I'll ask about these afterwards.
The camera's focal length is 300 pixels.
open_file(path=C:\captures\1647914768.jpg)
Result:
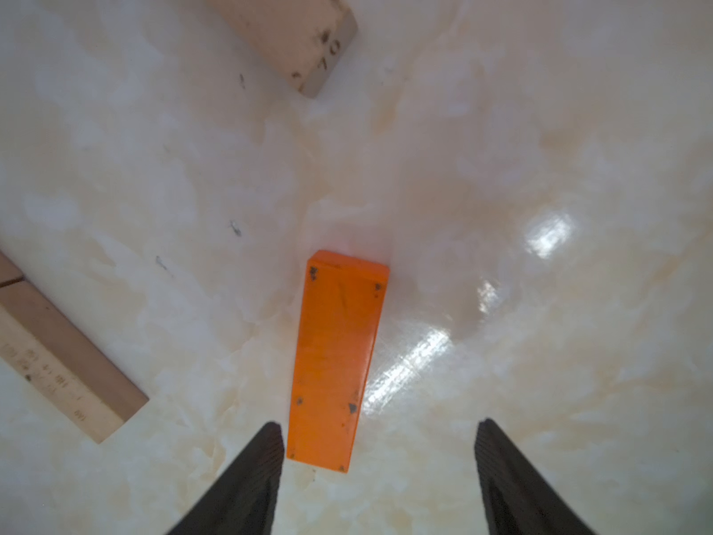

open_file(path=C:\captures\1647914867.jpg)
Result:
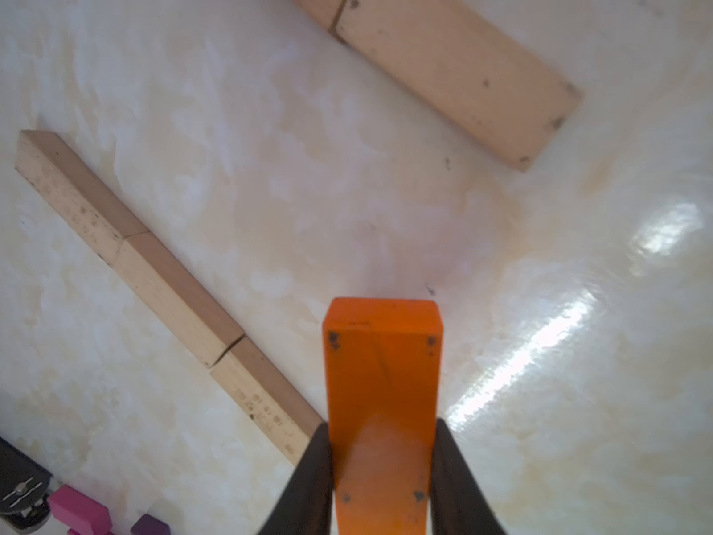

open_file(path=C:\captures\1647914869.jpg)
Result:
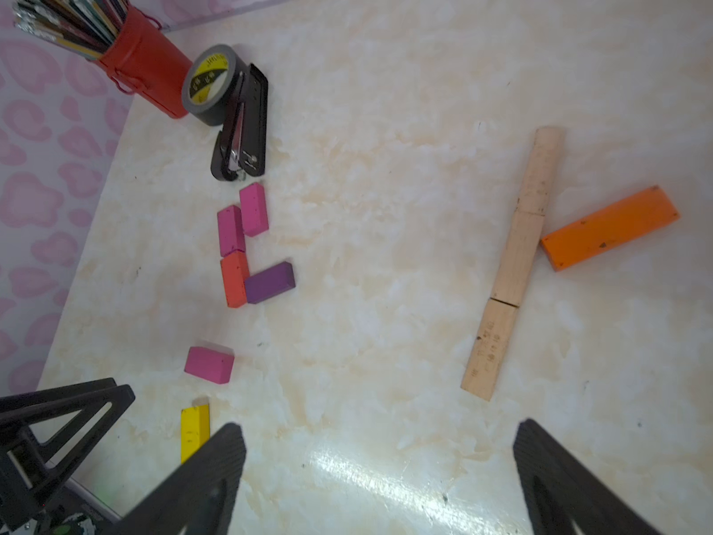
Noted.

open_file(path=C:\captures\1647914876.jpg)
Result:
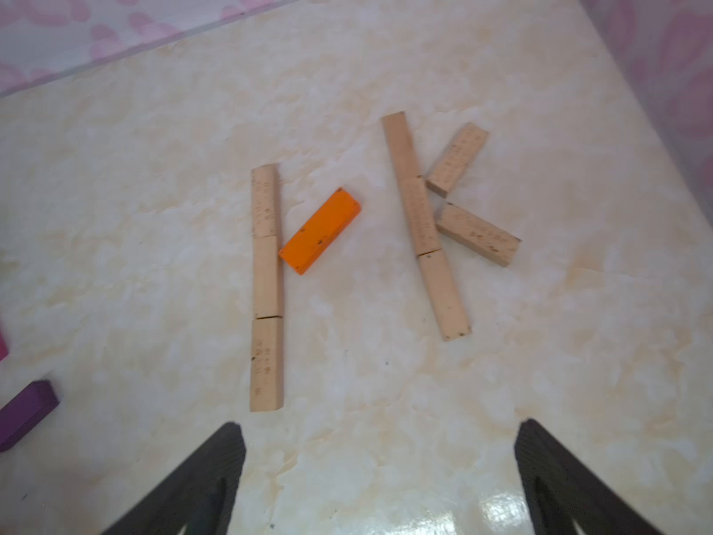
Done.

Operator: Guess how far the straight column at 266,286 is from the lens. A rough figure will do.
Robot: 29 cm
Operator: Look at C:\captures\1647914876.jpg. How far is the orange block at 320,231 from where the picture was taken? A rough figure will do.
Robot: 30 cm
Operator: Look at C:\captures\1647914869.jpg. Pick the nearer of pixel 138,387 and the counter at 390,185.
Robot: the counter at 390,185
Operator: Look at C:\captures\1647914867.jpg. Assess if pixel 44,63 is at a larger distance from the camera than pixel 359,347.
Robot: yep
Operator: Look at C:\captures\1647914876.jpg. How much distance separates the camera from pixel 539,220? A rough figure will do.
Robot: 28 cm
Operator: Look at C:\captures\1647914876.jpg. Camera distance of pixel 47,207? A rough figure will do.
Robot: 38 cm
